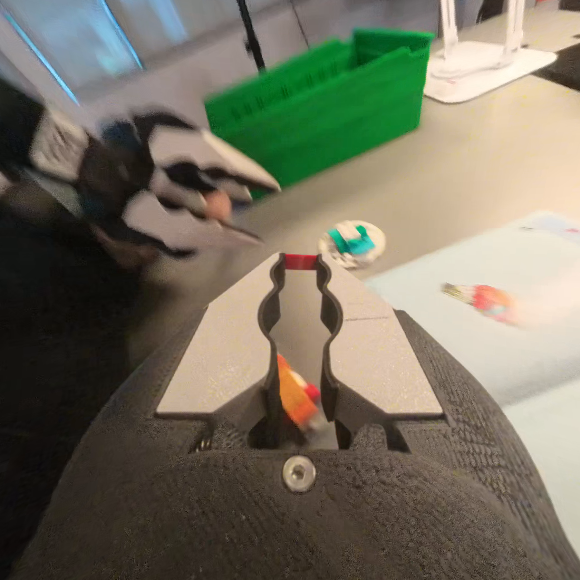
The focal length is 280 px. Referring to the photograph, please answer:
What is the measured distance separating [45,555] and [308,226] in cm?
30.8

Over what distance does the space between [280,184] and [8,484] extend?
367 mm

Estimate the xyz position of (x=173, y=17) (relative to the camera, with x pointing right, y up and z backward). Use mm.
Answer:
(-894, 2109, -2121)

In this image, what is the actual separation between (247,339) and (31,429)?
19.8 centimetres

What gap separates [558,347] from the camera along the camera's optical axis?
0.16 meters

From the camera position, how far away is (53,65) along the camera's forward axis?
229.4cm

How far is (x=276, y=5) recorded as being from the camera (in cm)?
206.9

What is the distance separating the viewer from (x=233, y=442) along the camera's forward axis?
0.06 metres

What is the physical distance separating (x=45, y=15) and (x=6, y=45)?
1.259 feet

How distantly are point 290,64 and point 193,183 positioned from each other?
0.37 metres

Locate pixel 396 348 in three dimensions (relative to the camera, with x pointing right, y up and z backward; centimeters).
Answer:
(3.1, -1.7, -8.0)

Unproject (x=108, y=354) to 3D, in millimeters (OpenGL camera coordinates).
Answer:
(-163, -58, -262)

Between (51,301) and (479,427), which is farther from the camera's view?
(51,301)

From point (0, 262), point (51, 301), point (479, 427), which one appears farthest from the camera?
point (51, 301)

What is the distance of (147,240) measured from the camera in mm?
185

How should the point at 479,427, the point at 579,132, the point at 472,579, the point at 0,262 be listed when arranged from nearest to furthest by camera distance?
the point at 472,579 → the point at 479,427 → the point at 0,262 → the point at 579,132

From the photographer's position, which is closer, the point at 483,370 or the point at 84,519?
the point at 84,519

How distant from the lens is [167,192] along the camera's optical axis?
219mm

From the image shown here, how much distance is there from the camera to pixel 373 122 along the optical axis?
35.0 cm

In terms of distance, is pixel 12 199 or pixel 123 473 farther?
pixel 12 199

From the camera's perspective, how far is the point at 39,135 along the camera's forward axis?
0.18 metres

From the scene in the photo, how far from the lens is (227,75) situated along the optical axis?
93.41 inches

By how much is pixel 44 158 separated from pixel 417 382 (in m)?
0.25
